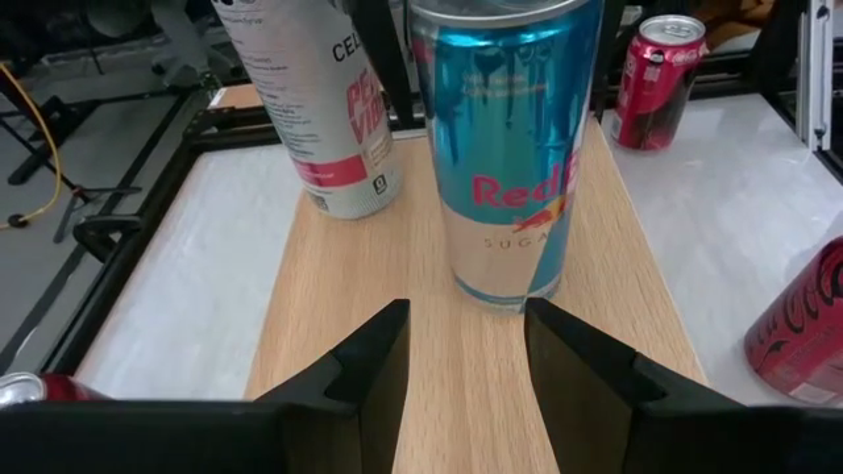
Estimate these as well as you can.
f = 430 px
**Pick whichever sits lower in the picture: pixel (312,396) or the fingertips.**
pixel (312,396)

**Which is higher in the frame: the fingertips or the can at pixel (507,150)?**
the can at pixel (507,150)

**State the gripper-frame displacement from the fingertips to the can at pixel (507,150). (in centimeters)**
1.4 to the right, 3.7 up, 3.1 forward

